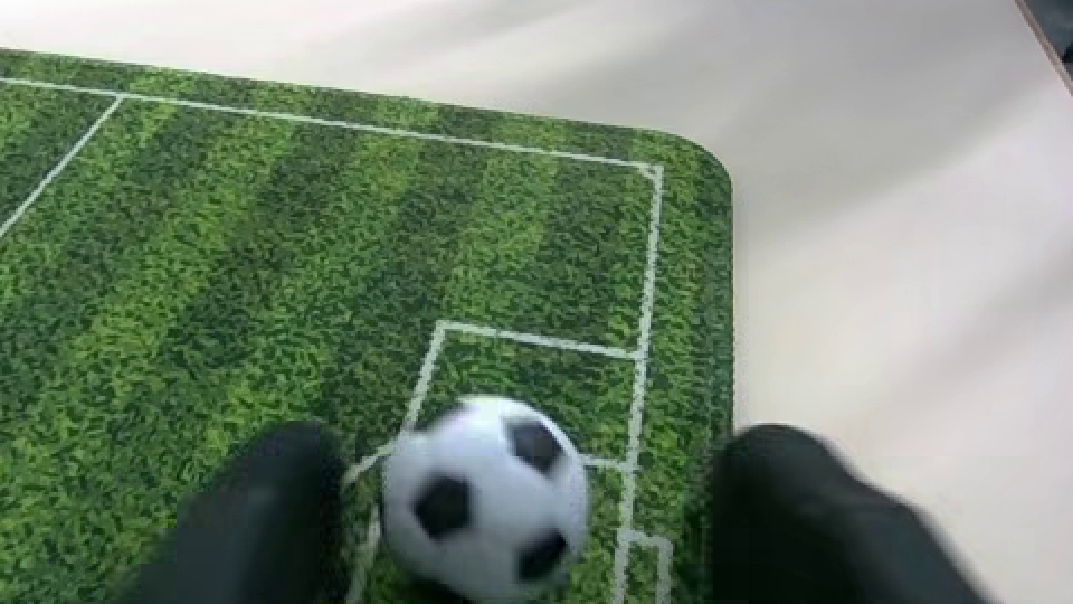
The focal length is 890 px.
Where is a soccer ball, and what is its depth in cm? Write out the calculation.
Location: (486, 486)
Endpoints: (394, 452), (582, 546)
Apparent size = sqrt((582 - 394)**2 + (546 - 452)**2) = 210 px
Actual size ~ 2.3 cm
Depth = focal length * actual size / apparent size = 890 * 2.3 / 210 = 9.7 cm
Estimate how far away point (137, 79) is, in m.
0.169
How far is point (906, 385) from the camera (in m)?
0.120
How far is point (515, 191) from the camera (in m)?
0.146
